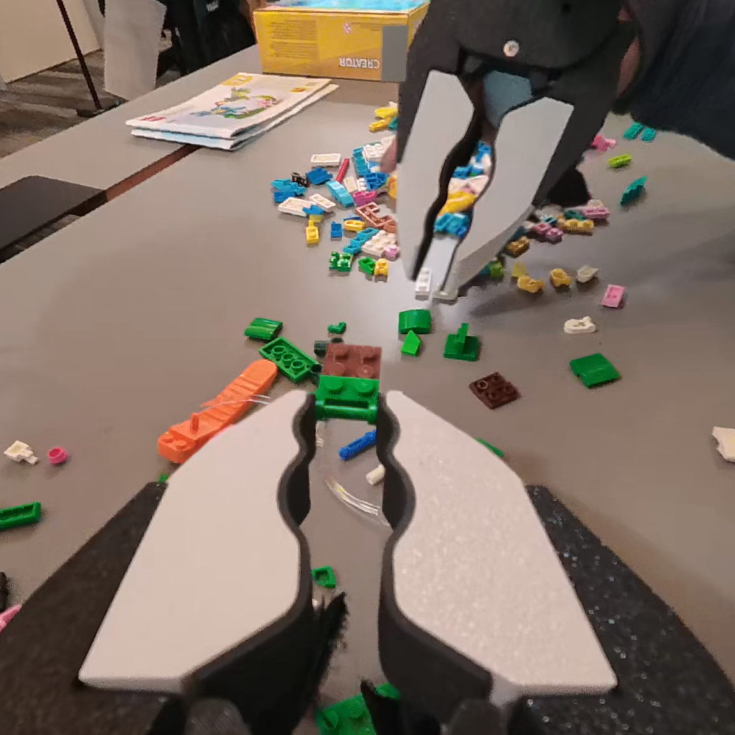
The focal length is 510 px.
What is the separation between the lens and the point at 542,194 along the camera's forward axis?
25.1cm

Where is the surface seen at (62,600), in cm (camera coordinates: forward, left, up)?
(6.6, 4.3, -3.3)

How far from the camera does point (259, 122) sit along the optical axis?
520 millimetres

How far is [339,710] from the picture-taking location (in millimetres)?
142

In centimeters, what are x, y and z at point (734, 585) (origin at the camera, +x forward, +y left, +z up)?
(17.4, -12.4, -7.6)

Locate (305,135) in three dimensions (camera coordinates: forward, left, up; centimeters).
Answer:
(51.6, 6.3, 21.0)

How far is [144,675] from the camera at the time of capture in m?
0.057

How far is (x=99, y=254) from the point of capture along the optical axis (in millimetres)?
364

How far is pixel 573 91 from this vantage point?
0.243 m

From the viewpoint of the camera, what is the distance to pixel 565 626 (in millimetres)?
67

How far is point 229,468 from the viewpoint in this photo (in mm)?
95

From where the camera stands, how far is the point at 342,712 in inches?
5.58
